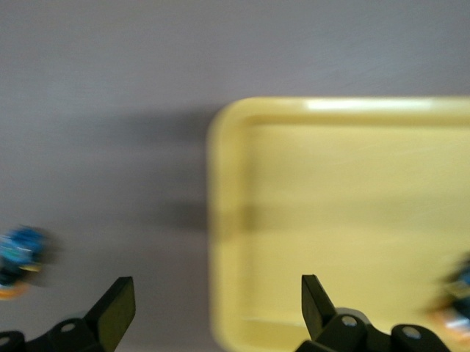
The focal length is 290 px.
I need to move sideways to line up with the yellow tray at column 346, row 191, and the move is 0.114 m to the right.
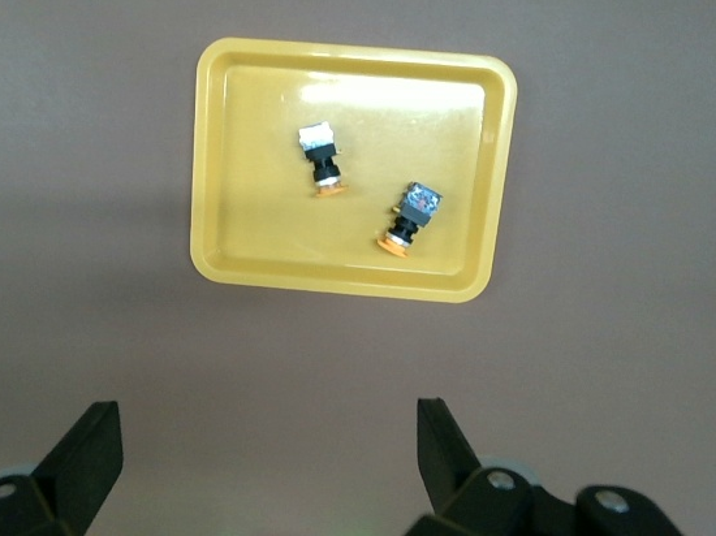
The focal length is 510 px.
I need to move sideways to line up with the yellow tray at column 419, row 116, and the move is 0.142 m to the right.
